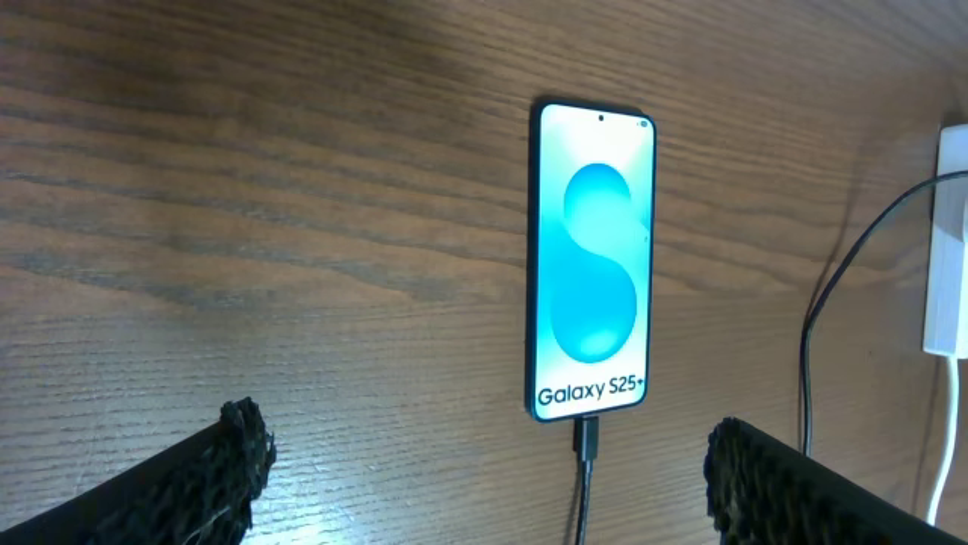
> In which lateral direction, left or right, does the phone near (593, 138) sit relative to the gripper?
I'd say right.
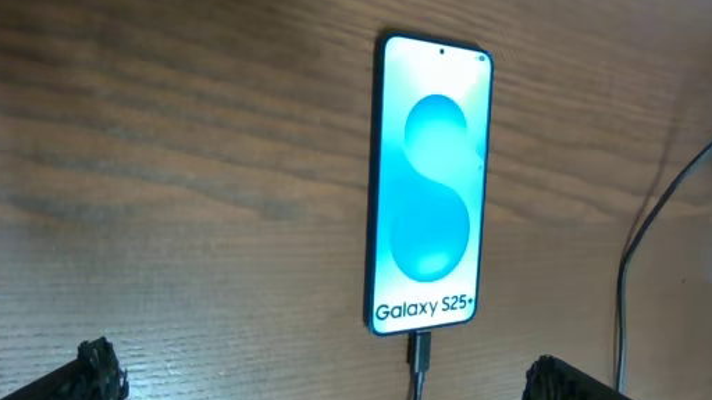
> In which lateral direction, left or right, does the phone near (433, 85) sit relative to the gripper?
I'd say right.
